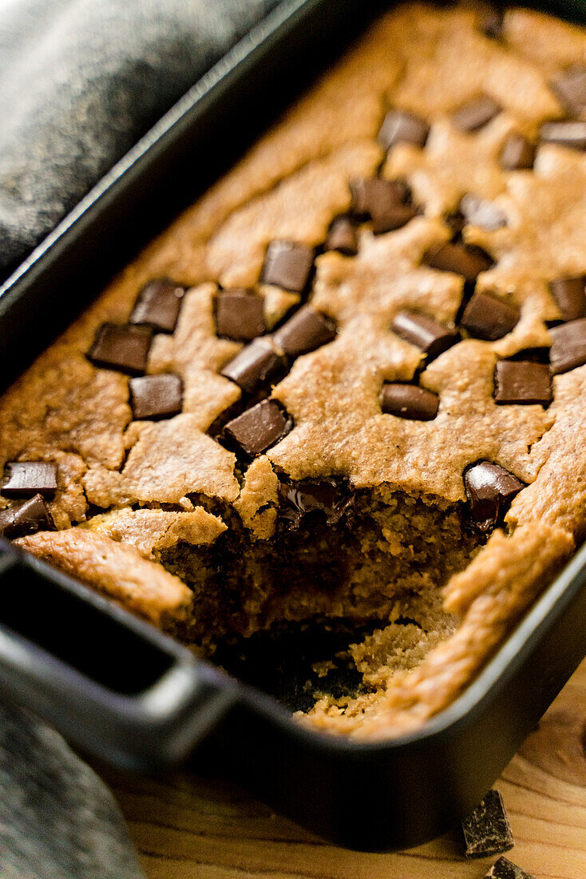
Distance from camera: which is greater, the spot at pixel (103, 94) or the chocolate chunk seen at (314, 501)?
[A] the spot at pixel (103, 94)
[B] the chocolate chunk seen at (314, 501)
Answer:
A
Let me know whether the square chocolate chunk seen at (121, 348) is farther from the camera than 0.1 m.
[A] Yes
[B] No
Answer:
A
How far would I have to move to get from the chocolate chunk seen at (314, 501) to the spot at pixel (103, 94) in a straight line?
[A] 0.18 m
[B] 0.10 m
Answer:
B
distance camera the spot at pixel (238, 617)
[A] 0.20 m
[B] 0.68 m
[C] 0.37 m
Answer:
A
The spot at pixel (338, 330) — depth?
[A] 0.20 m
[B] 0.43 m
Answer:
A
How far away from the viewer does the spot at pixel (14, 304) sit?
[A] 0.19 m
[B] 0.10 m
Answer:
A
